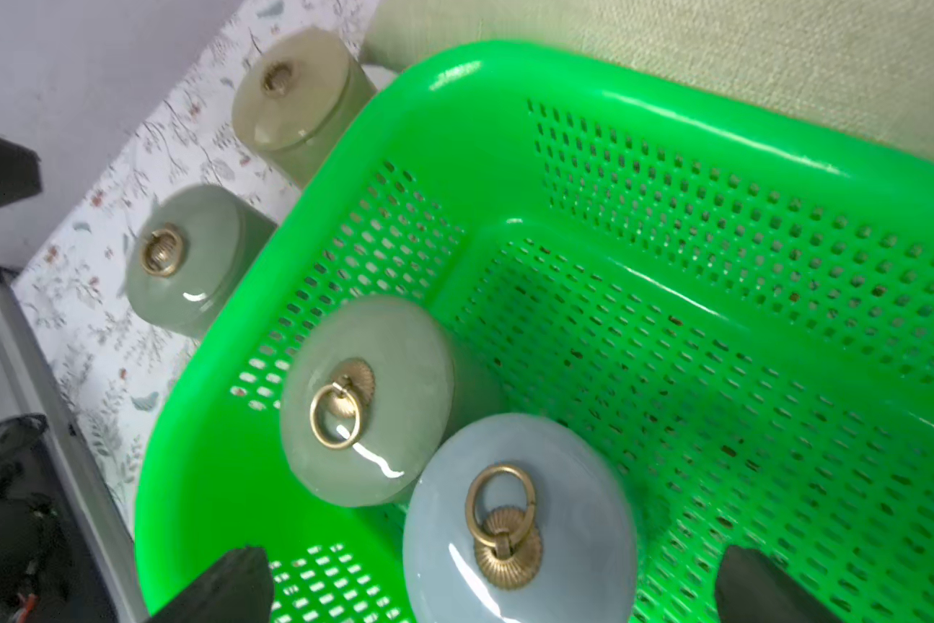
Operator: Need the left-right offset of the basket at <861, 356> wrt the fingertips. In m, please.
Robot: 0.152 m to the right, roughly.
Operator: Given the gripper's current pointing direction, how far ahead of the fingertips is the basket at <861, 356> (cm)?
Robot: Roughly 11.0 cm ahead of the tips.
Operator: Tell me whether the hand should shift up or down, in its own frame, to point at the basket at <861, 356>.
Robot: Go down.
